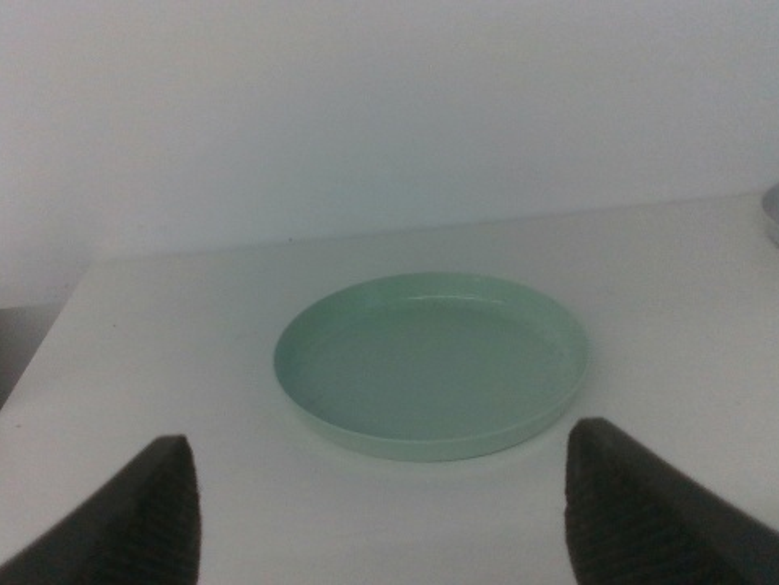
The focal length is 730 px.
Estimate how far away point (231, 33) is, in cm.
57.9
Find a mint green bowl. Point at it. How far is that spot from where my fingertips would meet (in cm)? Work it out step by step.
Where the fingertips would meet: pixel (385, 483), depth ≈ 11.9 cm
Mint green bowl: pixel (432, 359), depth ≈ 46.6 cm
Ahead = object depth − fingertip depth = 46.6 − 11.9 = 34.7 cm
Right of the fingertips ≈ 4.1 cm
Down from the fingertips ≈ 1.2 cm
Total distance = √(ahead² + right² + down²) = √(34.7² + 4.1² + 1.2²) = 35.0 cm
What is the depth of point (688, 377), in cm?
42.6
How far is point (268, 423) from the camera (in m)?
0.422
